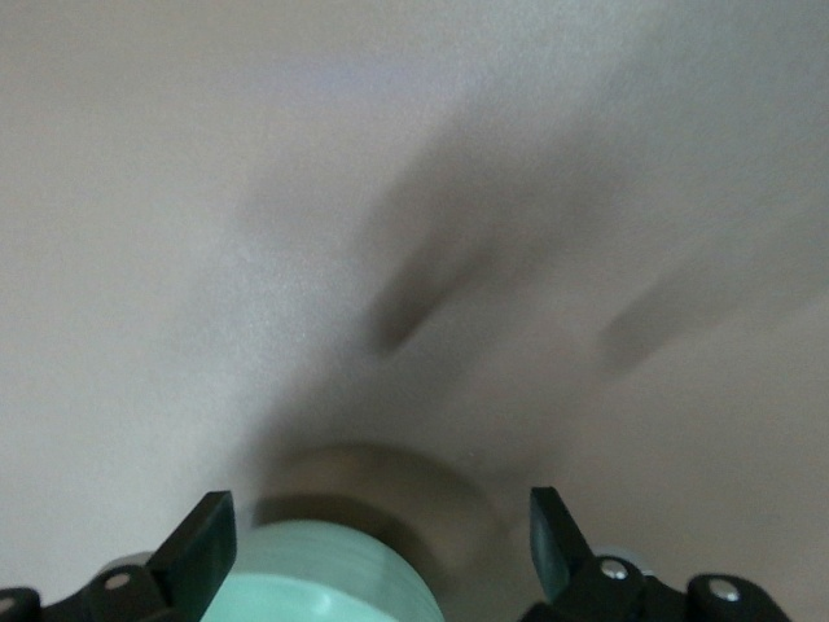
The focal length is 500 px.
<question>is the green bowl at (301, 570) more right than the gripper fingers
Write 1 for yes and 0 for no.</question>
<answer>0</answer>
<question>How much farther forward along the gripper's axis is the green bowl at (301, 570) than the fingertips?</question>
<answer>The green bowl at (301, 570): 0.6in.</answer>
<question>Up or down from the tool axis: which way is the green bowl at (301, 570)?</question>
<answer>You'd move down.</answer>
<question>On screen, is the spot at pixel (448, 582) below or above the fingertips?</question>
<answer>In the photo, the spot at pixel (448, 582) is below the fingertips.</answer>
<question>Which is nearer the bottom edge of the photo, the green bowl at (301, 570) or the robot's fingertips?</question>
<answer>The green bowl at (301, 570) is nearer the bottom of the photo than the robot's fingertips.</answer>
